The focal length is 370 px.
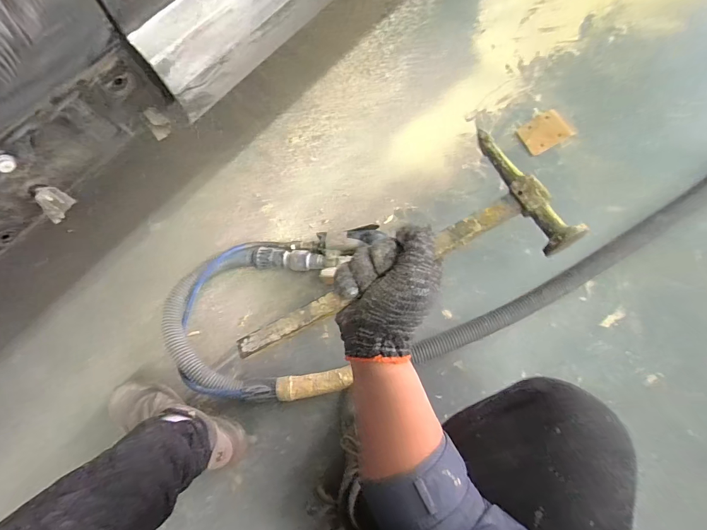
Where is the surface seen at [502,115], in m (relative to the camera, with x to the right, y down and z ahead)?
(0.323, -0.326, 0.806)

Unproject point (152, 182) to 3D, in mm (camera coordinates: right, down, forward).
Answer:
(-463, -191, 854)

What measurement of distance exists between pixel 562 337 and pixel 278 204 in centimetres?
62.9

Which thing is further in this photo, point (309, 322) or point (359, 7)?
point (359, 7)

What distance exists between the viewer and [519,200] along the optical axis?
331 millimetres

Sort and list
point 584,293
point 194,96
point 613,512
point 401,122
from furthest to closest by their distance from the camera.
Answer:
point 401,122 → point 584,293 → point 194,96 → point 613,512

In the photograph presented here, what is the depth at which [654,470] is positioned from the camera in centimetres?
65.7

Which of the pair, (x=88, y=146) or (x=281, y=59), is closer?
(x=88, y=146)

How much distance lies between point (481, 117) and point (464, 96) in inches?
2.30

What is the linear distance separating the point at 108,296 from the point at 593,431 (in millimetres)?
840

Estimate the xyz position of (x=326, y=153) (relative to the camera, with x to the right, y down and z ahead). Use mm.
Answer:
(-58, -242, 806)

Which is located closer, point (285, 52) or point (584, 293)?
point (584, 293)

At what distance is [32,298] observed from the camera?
2.681ft

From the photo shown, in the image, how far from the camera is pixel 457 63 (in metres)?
0.839

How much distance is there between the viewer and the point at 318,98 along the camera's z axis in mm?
833

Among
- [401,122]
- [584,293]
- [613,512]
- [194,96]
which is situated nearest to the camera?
[613,512]

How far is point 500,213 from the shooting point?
0.337 metres

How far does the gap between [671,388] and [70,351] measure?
115.3 cm

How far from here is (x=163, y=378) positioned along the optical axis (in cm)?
74.1

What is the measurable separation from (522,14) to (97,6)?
92.5 centimetres

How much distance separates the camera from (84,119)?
369mm

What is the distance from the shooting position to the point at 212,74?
39.6 centimetres

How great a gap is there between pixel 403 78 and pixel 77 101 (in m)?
0.669
